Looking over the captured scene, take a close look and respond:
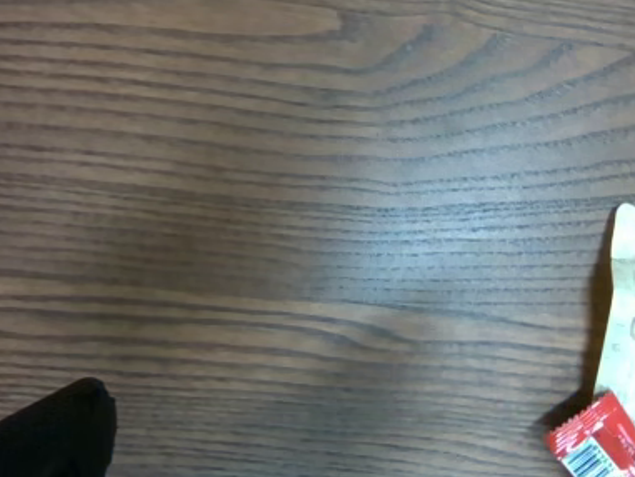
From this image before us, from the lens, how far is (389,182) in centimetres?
22.4

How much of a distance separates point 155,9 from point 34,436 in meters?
0.19

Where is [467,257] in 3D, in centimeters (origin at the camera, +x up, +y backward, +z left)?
(-0.8, -22.2, -6.3)

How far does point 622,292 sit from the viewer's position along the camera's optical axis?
0.671ft

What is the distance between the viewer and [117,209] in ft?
0.75

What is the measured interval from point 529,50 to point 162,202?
0.17 metres

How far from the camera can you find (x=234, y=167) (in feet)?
0.74

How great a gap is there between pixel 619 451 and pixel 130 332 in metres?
0.20

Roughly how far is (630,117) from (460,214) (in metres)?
0.09

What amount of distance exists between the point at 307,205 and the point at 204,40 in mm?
80

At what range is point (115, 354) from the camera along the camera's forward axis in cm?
22.6

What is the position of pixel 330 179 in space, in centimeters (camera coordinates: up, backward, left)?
(2.5, -22.5, -0.6)

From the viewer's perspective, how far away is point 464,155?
223 mm

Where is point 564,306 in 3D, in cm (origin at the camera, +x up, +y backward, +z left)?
(-2.9, -22.0, -10.5)

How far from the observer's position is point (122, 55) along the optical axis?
0.23 m

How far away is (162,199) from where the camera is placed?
0.23 metres

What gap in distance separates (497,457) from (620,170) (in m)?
0.13

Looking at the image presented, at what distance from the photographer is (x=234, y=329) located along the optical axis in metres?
0.23
